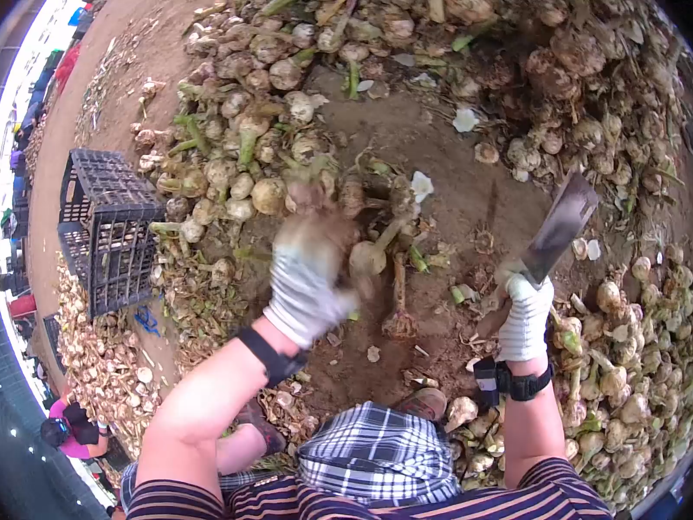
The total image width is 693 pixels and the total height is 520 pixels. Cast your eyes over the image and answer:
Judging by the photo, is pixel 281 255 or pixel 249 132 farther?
pixel 249 132

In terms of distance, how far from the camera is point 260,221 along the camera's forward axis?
487 mm

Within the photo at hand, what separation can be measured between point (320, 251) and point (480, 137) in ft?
1.023

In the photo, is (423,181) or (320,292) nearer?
(320,292)

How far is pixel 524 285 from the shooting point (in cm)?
23.9

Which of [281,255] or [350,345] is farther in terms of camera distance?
[350,345]

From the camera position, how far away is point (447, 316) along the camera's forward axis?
407mm

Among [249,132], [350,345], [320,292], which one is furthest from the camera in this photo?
[350,345]

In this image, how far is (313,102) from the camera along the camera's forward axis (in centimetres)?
40.4

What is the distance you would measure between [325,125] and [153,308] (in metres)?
0.687

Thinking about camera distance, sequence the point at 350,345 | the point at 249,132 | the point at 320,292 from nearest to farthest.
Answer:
the point at 320,292, the point at 249,132, the point at 350,345

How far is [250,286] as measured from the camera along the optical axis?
0.511 metres

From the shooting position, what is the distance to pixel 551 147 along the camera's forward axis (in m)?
0.301

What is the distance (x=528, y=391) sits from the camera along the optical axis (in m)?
0.232

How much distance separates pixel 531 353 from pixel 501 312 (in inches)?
2.67

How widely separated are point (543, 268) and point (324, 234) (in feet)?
0.793

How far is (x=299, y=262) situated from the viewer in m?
0.275

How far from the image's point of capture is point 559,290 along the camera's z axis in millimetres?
339

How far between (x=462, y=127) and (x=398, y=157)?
0.114 m

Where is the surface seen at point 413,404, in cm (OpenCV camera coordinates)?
(12.1, 25.6, 41.7)

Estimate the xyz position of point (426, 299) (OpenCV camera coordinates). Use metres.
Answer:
(0.129, 0.062, 0.415)

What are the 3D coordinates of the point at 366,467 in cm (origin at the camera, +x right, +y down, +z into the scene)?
(1.6, 15.3, 15.4)

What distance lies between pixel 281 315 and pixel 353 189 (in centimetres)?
20.1
